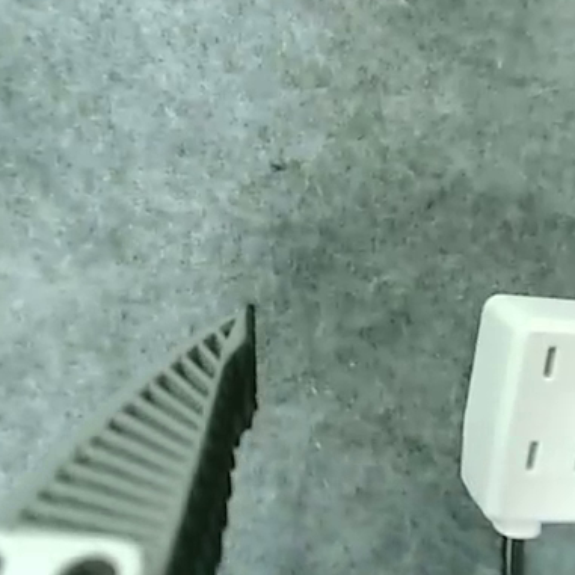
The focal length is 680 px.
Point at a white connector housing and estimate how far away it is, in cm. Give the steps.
Location: (554, 358)
Opposite edges: (523, 538), (564, 298)
Size in the image = sqrt((564 - 523)^2 + (538 - 298)^2) = 243 px
Physical size ≈ 5.7 cm
Distance from the camera = focal length * physical size / size in the image = 680 * 5.7 / 243 = 16.0 cm
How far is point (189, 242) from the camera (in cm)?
15.6
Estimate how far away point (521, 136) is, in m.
0.170
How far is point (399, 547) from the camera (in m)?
0.164
